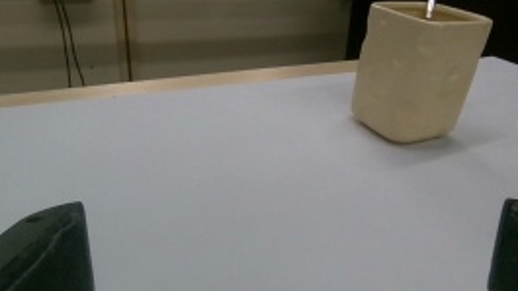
[INFO] breadth of the cup: 0.096 metres.
[INFO] estimated depth of the cup: 0.343 metres.
